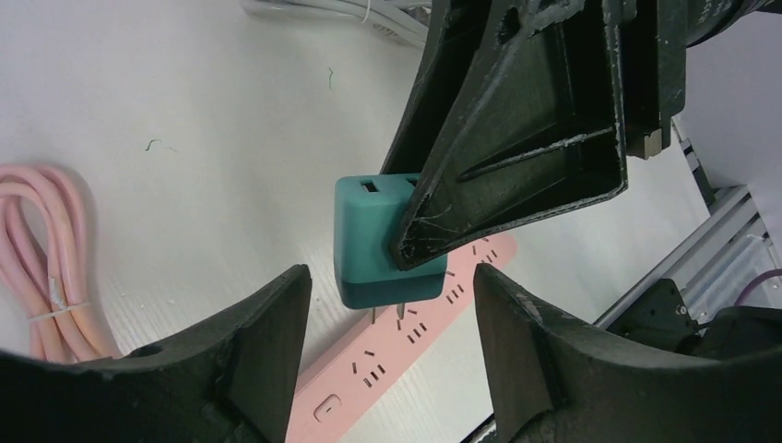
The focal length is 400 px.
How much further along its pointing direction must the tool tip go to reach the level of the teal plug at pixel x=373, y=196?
Approx. 1.1 cm.
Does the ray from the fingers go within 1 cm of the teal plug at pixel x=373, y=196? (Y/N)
N
